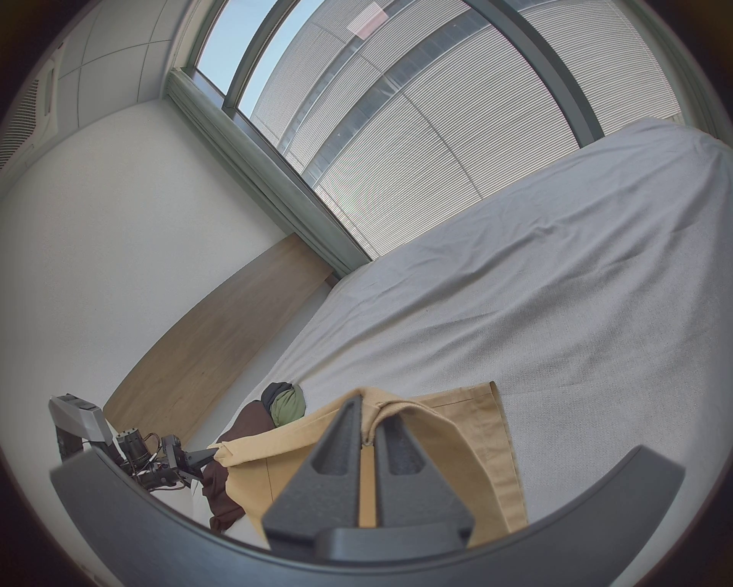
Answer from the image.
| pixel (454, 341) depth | 29 centimeters |
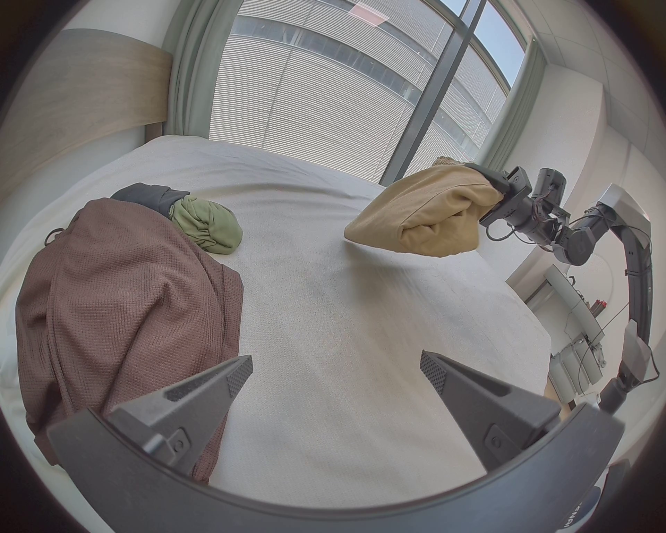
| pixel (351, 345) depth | 22 centimeters |
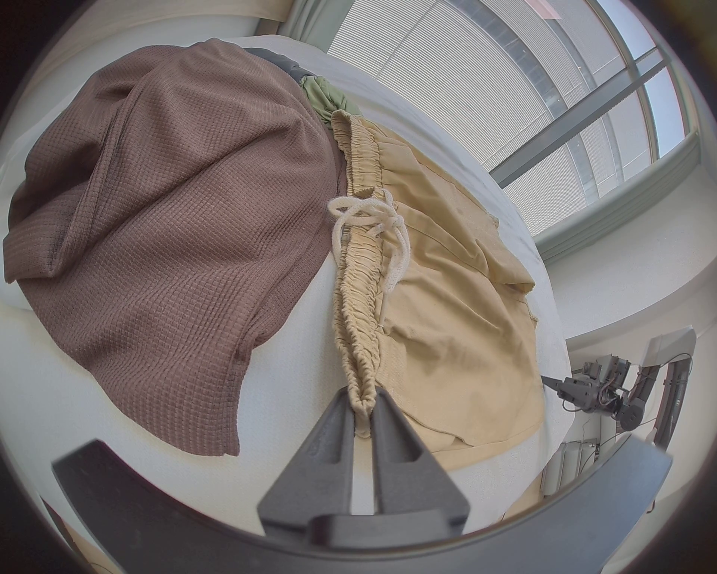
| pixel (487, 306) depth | 20 centimeters |
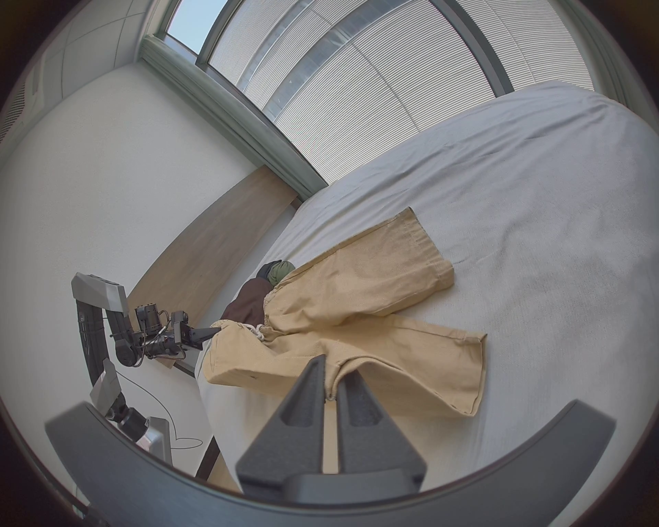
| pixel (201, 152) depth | 102 centimeters |
